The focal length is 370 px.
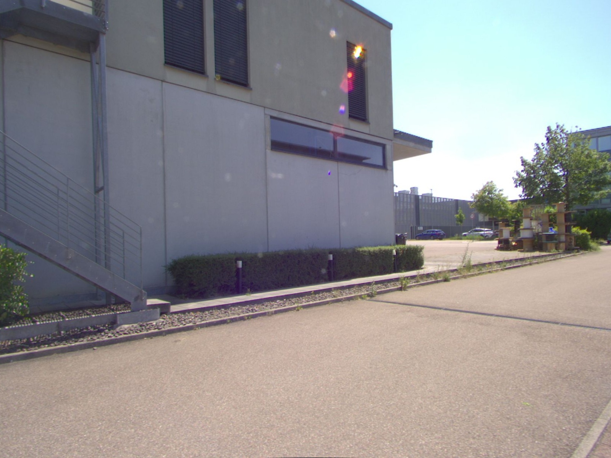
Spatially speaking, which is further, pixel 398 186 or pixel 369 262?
pixel 398 186

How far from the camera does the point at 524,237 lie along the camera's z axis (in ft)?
77.1

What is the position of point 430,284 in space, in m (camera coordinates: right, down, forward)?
(3.66, 1.57, 10.86)

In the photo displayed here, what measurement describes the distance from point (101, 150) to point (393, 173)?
1018 centimetres

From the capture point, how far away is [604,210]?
35.8m

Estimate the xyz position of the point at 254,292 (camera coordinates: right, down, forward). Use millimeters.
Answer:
(-1181, 1412, 8645)

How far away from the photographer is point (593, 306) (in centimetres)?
704

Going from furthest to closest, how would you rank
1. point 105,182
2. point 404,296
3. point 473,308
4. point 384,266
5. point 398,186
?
point 398,186, point 384,266, point 404,296, point 105,182, point 473,308

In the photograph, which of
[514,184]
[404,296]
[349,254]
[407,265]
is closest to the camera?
[404,296]

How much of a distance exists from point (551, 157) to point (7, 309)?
124 ft

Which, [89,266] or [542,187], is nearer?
[89,266]

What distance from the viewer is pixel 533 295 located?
8519 millimetres

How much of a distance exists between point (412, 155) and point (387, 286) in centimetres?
881

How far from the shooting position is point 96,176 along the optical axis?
778cm

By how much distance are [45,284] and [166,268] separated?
2.31 metres

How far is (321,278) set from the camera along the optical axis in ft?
33.7

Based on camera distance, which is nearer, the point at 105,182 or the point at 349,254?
the point at 105,182

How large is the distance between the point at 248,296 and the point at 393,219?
805cm

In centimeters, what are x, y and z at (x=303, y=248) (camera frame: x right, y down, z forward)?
(-4, 58, 1142)

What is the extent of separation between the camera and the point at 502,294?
28.9 ft

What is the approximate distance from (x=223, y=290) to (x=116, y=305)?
96.2 inches

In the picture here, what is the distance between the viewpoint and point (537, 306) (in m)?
7.22

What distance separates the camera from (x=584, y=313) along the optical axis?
6461 millimetres
